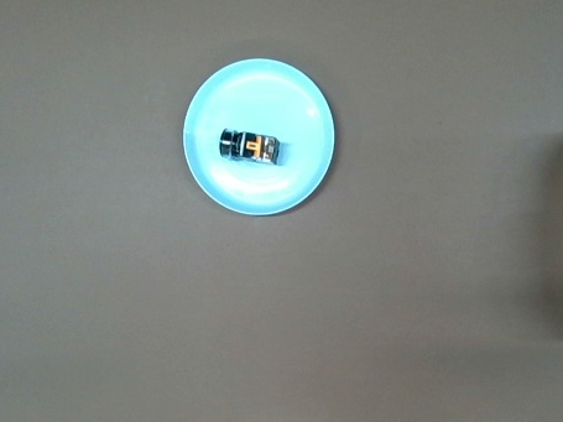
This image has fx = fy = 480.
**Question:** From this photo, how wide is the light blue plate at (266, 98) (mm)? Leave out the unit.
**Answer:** 184

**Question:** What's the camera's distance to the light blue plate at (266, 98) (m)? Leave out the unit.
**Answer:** 0.586

